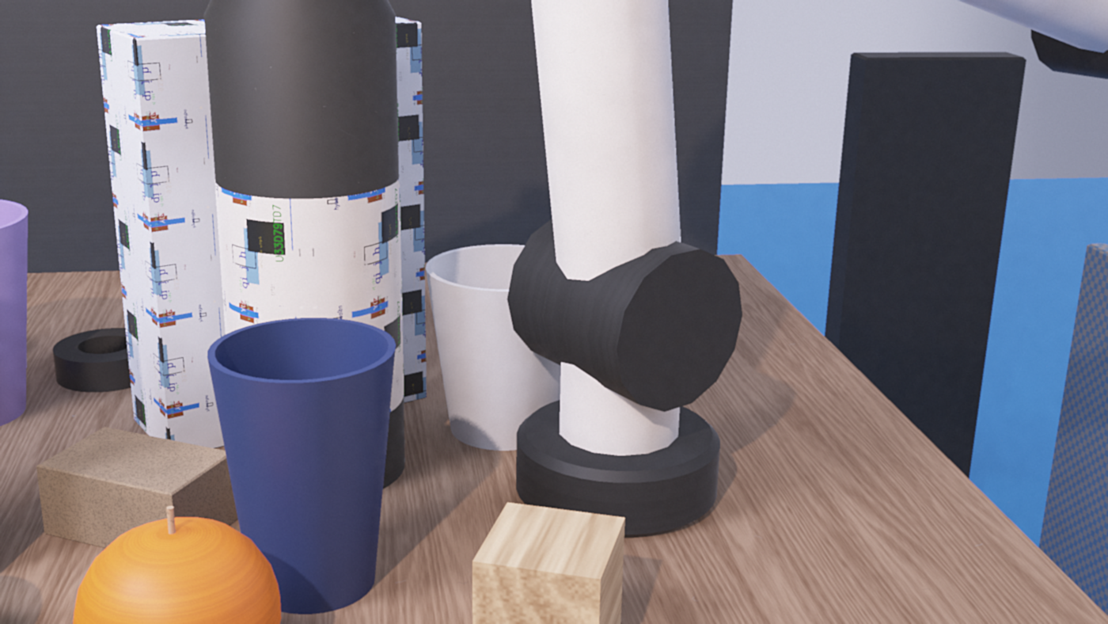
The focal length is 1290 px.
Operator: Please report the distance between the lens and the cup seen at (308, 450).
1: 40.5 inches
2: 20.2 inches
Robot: 2
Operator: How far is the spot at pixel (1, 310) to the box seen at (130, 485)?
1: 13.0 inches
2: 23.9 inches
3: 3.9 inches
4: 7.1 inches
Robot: 4
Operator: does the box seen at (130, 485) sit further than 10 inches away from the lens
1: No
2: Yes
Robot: 2
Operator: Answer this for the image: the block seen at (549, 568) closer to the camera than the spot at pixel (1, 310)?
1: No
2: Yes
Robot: 2
